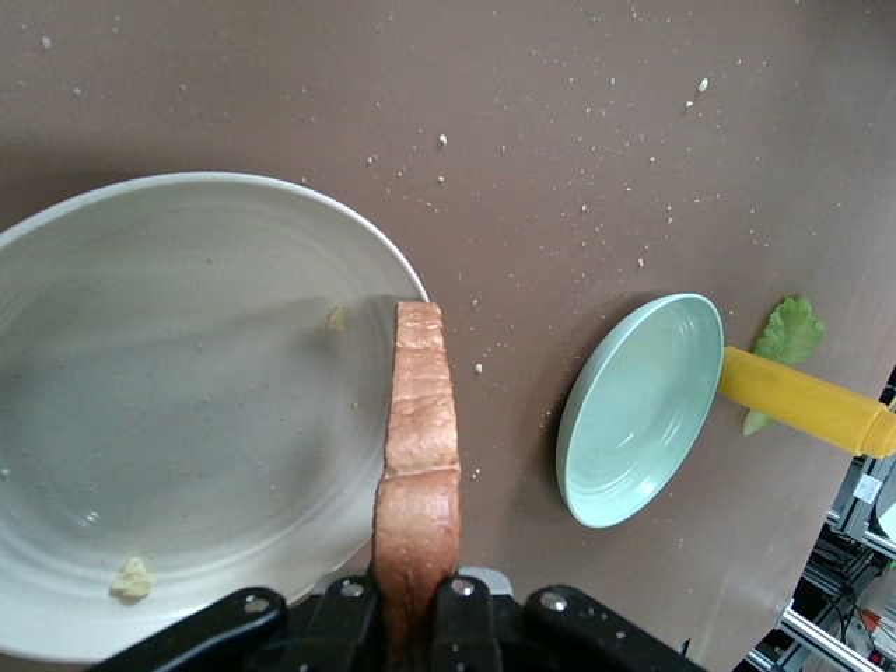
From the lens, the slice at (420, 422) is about 143 millimeters away.
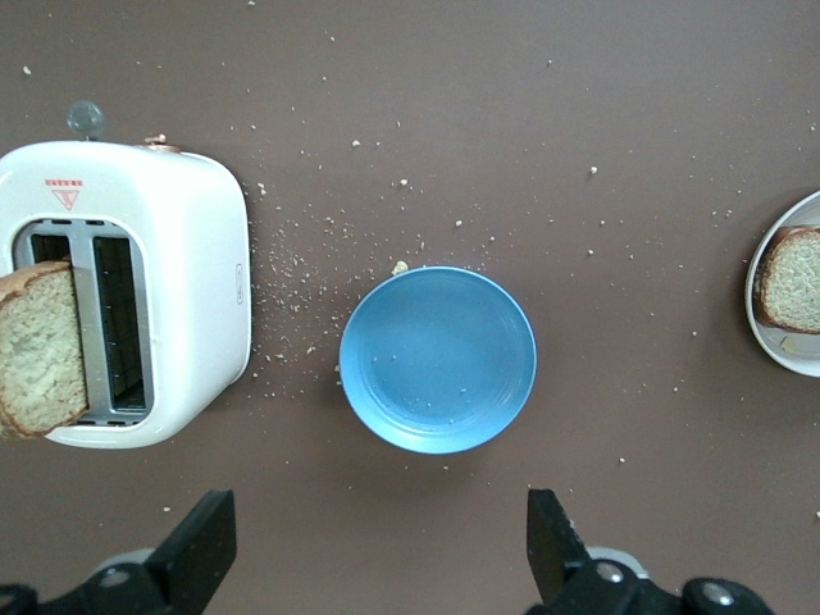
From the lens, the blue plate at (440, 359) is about 518 millimeters away.
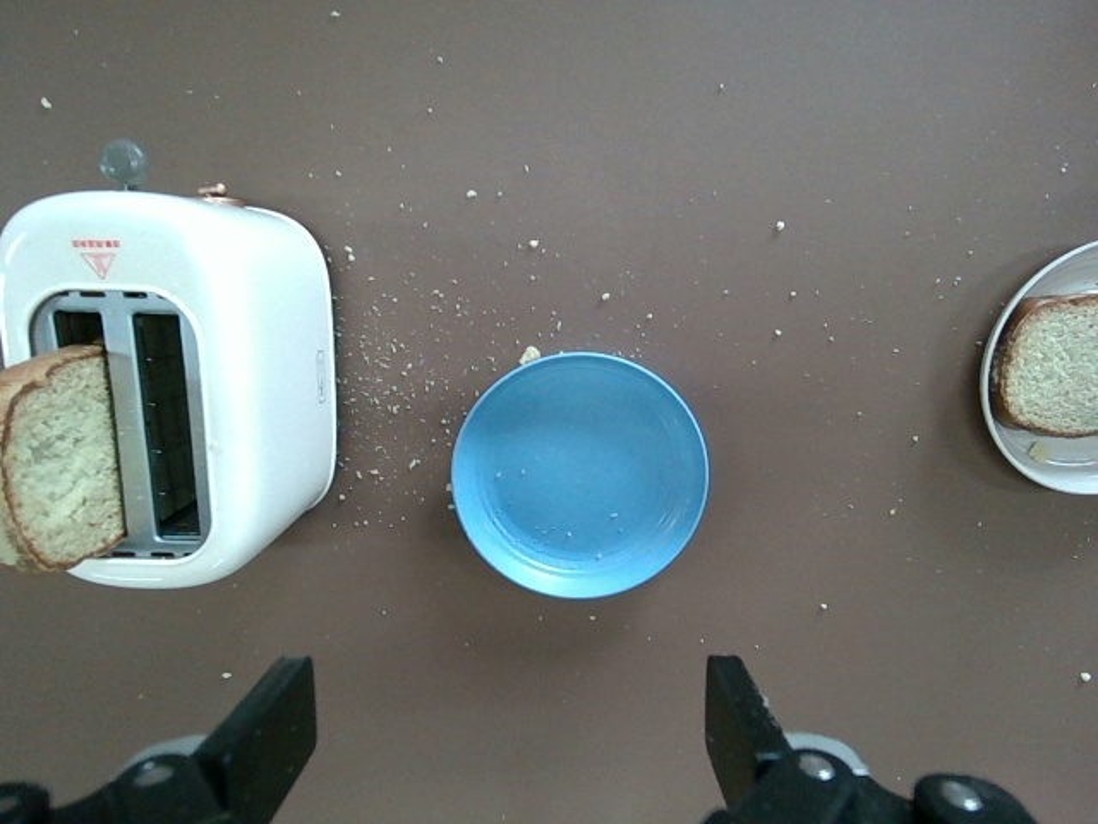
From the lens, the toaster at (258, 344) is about 374 millimeters away.
